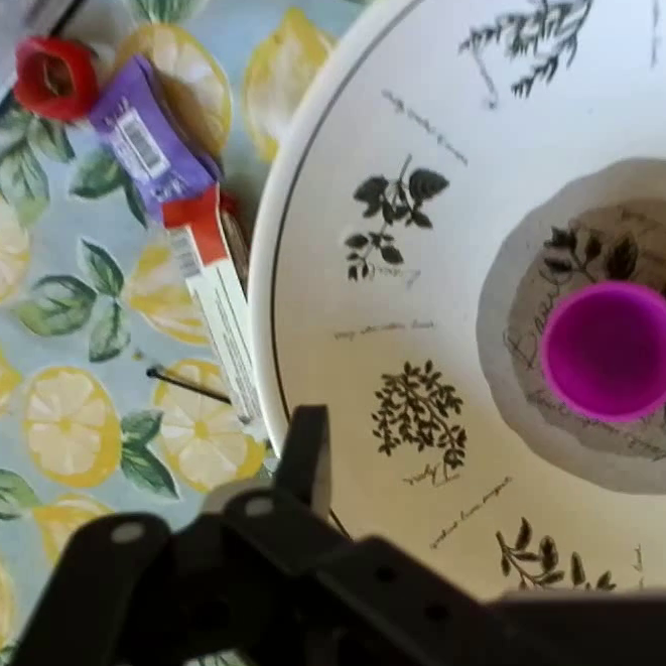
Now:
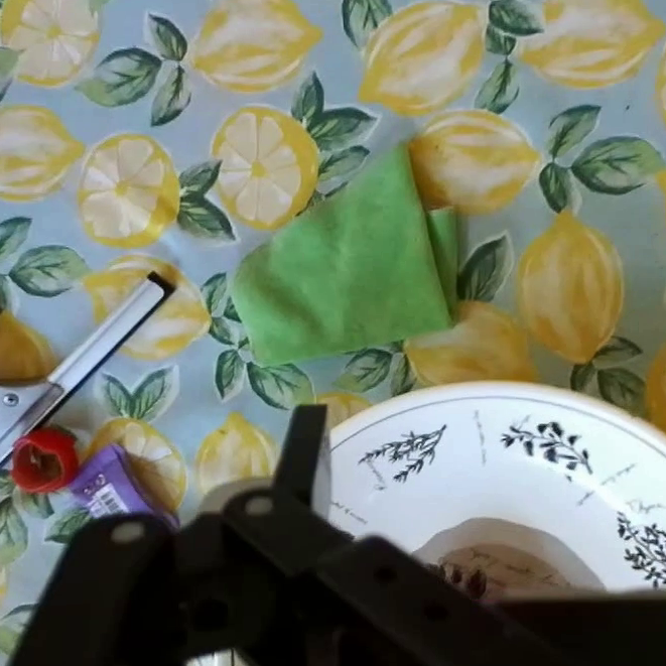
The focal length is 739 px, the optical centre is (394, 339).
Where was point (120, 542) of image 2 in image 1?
on the gripper
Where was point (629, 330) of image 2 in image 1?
out of view
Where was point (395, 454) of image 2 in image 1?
[516, 42]
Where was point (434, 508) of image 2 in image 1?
[568, 143]
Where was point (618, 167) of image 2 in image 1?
out of view
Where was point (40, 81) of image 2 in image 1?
out of view
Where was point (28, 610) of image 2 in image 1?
[54, 280]
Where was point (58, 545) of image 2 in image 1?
[83, 200]
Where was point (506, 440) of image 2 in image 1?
out of view
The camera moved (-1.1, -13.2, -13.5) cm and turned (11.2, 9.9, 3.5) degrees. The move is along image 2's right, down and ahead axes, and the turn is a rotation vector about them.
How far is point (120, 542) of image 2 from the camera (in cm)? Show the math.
In image 1: it moves with the camera, so can't triangulate
Depth by eye ≈ 10.4 cm
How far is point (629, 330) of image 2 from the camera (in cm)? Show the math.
In image 1: out of view, so can't triangulate
Depth by eye ≈ 47.3 cm
